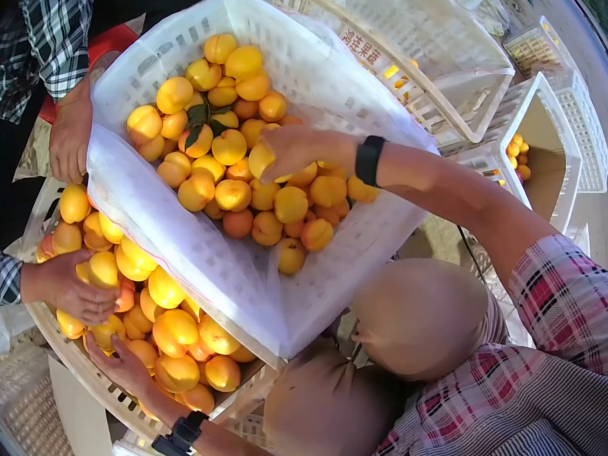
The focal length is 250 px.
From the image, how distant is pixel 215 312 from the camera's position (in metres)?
0.283

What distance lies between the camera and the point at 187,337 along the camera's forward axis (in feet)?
1.063

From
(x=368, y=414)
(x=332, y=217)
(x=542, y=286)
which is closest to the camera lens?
(x=542, y=286)

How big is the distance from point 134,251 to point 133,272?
0.031 meters

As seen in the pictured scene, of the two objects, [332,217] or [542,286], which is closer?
[542,286]

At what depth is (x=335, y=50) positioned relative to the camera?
0.937ft

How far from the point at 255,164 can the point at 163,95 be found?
9.14 inches

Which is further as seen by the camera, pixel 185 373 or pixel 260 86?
pixel 260 86

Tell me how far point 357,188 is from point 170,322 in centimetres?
40.8

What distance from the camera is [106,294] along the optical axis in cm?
27.6

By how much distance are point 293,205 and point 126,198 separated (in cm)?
29.4

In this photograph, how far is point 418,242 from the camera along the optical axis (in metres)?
0.669

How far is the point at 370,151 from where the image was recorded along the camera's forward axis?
26.2 centimetres

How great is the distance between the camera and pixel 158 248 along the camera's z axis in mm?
268

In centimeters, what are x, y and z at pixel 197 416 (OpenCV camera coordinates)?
(-16.2, 27.2, 26.6)

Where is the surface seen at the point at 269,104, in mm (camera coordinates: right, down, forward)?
(-76, -267, 492)

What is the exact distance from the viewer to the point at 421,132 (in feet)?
1.004

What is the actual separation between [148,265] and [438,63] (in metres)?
0.840

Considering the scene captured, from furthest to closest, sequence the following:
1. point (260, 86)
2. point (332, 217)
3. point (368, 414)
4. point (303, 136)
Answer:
point (332, 217) > point (260, 86) > point (303, 136) > point (368, 414)

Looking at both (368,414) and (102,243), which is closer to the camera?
(368,414)

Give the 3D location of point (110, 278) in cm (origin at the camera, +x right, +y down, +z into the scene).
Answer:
(-29.4, 7.1, 29.0)

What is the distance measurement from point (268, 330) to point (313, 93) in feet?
1.310

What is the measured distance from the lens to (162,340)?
0.304 m
